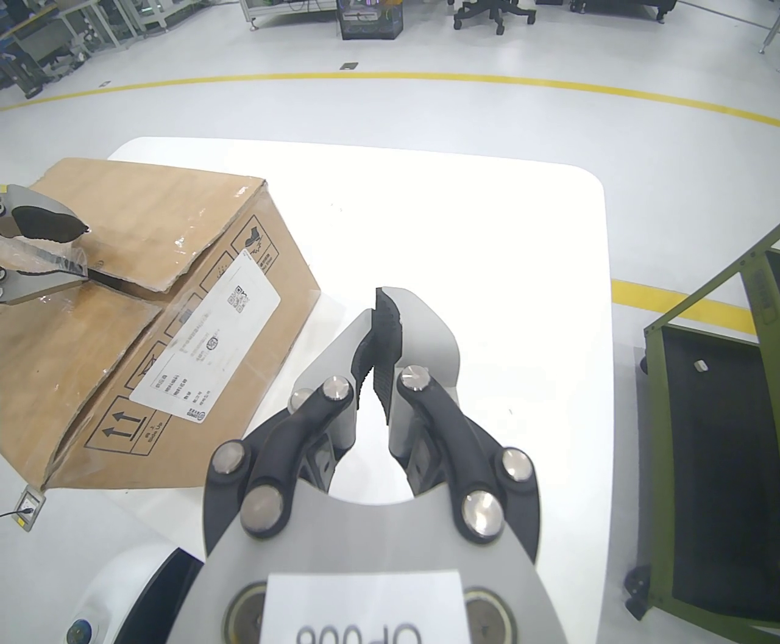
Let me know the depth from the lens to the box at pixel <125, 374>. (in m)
~0.168 meters
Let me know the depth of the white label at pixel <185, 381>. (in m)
~0.207 meters
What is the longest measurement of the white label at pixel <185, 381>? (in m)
~0.124 meters
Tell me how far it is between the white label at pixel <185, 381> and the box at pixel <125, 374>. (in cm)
~4.3 centimeters
